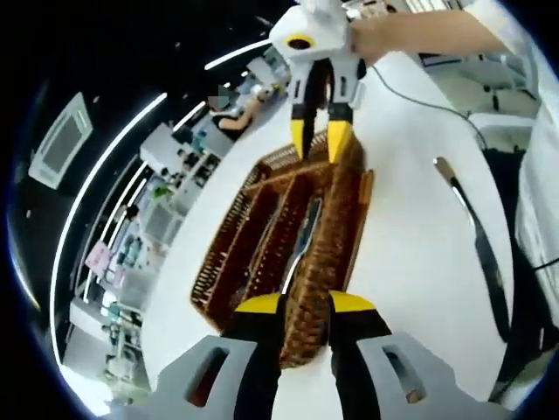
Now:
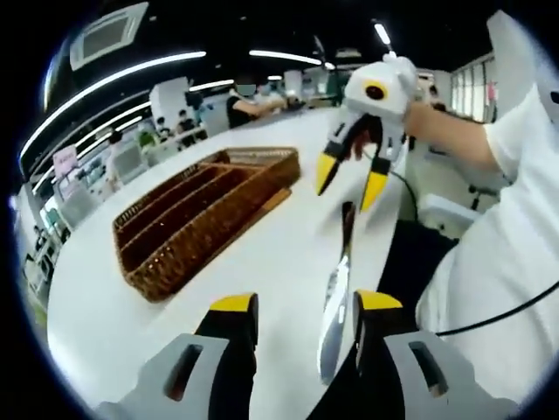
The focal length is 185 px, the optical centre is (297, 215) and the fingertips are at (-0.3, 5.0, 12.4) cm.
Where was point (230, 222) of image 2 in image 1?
[340, 238]
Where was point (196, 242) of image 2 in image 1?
[322, 283]
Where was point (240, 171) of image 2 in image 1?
[305, 176]
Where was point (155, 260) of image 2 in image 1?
[295, 331]
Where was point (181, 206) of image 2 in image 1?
[268, 249]
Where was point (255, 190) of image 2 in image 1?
[343, 188]
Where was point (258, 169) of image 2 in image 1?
[328, 164]
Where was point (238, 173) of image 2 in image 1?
[304, 179]
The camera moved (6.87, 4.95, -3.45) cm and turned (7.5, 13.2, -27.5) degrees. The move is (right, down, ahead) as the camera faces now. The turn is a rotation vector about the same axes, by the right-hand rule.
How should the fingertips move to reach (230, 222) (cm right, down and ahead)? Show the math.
In image 1: (340, 238)
Lens distortion: too large to triangulate
Depth by eye ≈ 23.1 cm
Right of the camera ≈ -8.8 cm
Down from the camera ≈ 0.9 cm
Offset = (right, down, depth) - fingertips = (-8.8, 0.9, 23.1) - (-0.3, 5.0, 12.4) = (-8.5, -4.1, 10.7) cm
Would the fingertips close on that exact spot? no
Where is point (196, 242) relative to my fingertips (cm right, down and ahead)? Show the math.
In image 1: (322, 283)
Lens distortion: noticeable, but triangulation still works here
Without the rotation = (322, 283) rotated by (-7.5, -13.2, 27.5) degrees = (238, 306)
Disparity in y = 306 - 242 = 64 px
Pixels from centre = 306 - 215 = 91 px
Depth = (focal length × move down - pixels from centre × move ahead) / disparity = (185 × 4.95 - 91 × (-3.45)) / 64 = (915.75 - (-313.95)) / 64 = 1229.7 / 64 = 19.2 cm
Right of the camera ≈ -11.9 cm
Down from the camera ≈ 3.2 cm
Offset = (right, down, depth) - fingertips = (-11.9, 3.2, 19.2) - (-0.3, 5.0, 12.4) = (-11.6, -1.8, 6.8) cm
Would the fingertips close on that exact spot? no
